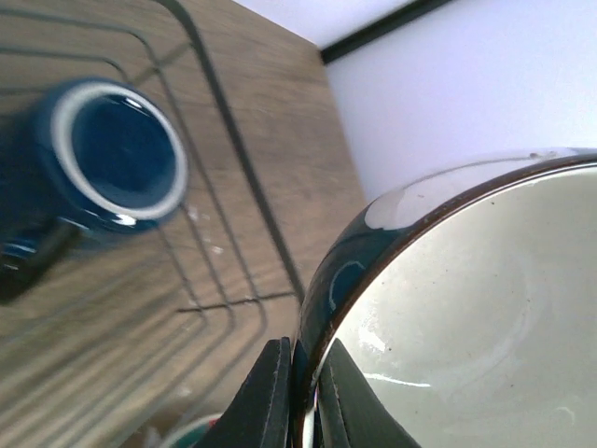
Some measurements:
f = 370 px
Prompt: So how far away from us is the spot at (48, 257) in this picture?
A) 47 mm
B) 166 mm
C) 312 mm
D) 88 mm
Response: B)

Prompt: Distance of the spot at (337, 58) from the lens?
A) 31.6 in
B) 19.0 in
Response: A)

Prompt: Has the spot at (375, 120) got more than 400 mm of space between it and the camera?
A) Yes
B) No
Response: A)

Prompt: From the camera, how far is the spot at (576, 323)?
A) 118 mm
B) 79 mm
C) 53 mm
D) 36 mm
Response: A)

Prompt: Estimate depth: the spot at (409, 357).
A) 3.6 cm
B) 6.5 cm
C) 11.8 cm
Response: C)

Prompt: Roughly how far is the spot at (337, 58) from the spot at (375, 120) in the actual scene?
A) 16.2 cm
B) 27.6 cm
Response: A)

